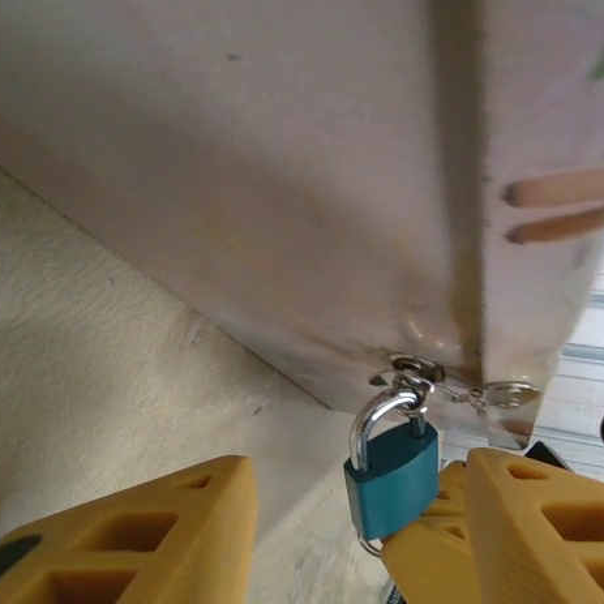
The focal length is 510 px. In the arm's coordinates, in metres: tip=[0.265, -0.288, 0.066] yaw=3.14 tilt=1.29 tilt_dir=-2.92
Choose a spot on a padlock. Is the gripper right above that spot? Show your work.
Padlock: pixel (392, 467)
Spot straight below the gripper: (121, 437)
Gap right in the image ≈ 0.025 m
Gap up in the image ≈ -0.013 m
Image right, in the arm's axes = (cos(yaw), sin(yaw)) = (cos(3.14), sin(3.14)) = (-1.000, 0.002)
Image up, in the arm's axes = (-sin(yaw), cos(yaw)) = (-0.002, -1.000)
Move = gap right × image right + gap up × image up = 0.025 × (-1.000, 0.002) + (-0.013) × (-0.002, -1.000) = (-0.025, 0.013) m
New position = tip + move = (0.265, -0.288) + (-0.025, 0.013) = (0.240, -0.275) m
Distance to move = √((-0.025)² + 0.013²) = 0.028 m
Lined up (within 0.02 m)? 0.028 ≥ 0.02, so no
